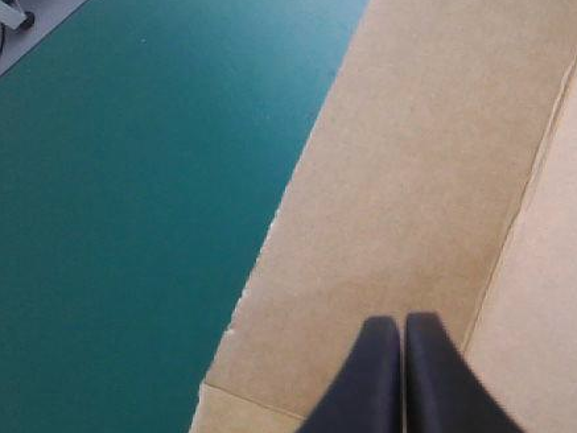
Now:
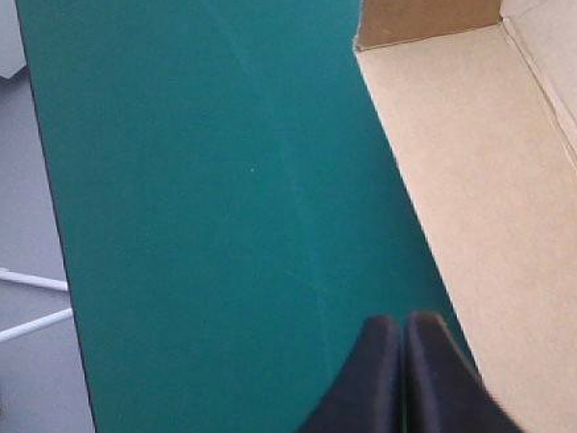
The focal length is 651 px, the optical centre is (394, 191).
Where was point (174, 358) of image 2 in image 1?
out of view
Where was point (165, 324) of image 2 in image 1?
out of view
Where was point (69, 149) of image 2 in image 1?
out of view
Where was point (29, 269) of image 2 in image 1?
out of view
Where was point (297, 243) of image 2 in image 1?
out of view
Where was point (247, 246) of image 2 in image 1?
out of view
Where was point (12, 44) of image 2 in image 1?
out of view
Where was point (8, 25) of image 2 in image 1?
out of view
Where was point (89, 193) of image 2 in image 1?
out of view
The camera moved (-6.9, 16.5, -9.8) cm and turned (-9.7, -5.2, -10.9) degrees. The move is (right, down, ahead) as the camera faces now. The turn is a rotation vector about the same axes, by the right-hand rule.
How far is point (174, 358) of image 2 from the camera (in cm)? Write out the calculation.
In image 1: out of view, so can't triangulate
Depth ≈ 44.7 cm
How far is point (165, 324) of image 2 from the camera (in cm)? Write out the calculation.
In image 1: out of view, so can't triangulate
Depth ≈ 45.6 cm
